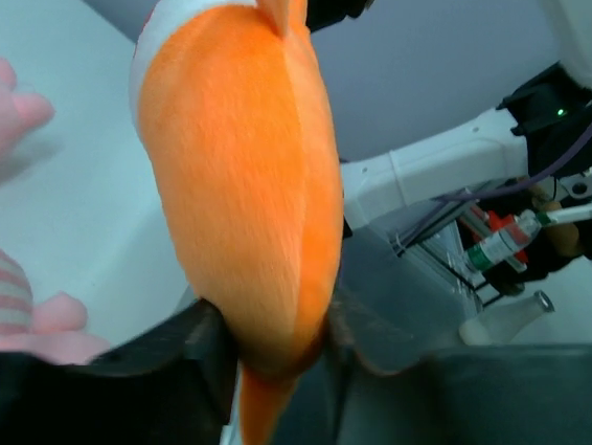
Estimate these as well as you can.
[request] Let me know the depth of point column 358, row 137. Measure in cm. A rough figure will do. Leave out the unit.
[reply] 74
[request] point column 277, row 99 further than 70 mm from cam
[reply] yes
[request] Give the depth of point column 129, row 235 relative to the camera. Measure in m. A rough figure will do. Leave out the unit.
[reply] 0.43
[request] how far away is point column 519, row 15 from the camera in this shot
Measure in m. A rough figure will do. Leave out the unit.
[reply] 0.60
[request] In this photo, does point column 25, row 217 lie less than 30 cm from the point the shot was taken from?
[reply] no
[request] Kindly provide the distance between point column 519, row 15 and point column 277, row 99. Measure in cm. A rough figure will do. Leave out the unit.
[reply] 65
